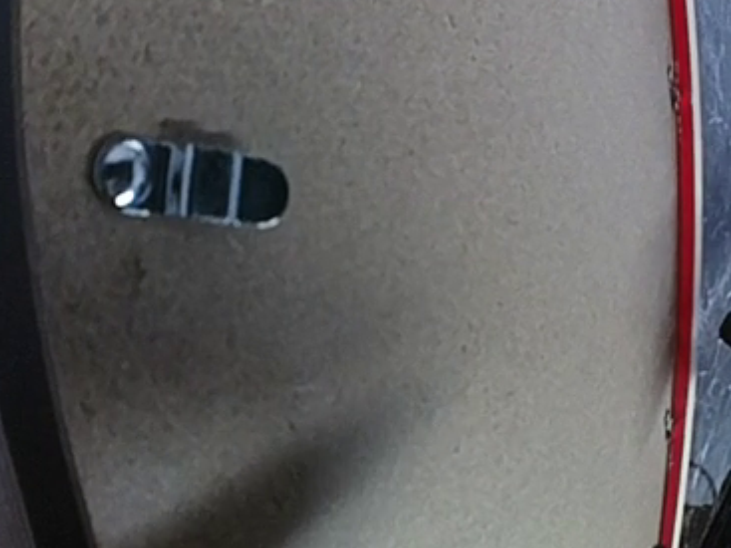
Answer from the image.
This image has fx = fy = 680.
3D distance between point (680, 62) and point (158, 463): 0.296 meters
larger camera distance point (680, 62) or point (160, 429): Point (680, 62)
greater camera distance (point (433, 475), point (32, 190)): Point (433, 475)
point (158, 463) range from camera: 0.083 meters
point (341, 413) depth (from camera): 0.113 meters
